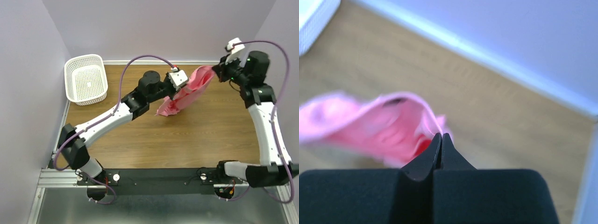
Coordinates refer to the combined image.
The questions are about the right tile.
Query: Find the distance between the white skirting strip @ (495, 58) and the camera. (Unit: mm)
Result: 617
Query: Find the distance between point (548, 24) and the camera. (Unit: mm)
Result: 442
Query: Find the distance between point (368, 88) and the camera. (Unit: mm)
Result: 546
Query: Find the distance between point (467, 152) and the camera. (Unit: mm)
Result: 497
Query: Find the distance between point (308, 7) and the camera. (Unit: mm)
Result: 545
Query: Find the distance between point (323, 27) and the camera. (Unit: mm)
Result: 607
